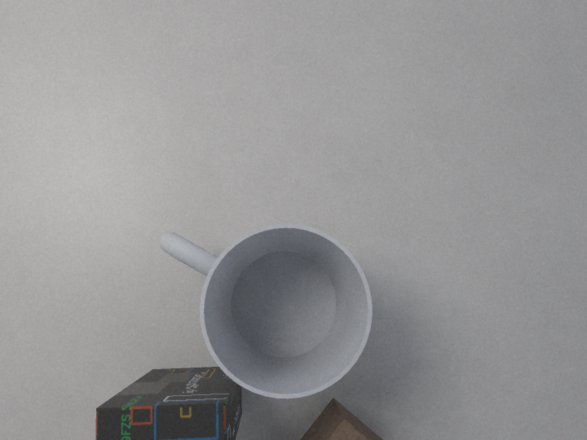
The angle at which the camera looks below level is 83 deg.
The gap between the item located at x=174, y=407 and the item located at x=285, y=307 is 0.5 centimetres.
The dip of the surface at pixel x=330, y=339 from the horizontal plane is 82 deg.
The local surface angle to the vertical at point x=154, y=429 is 90 deg.
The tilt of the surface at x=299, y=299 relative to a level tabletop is 0 deg.
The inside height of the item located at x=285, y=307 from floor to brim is 6.7 centimetres.
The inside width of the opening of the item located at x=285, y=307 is 7.0 centimetres.
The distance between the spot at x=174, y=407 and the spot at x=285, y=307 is 10.2 centimetres.
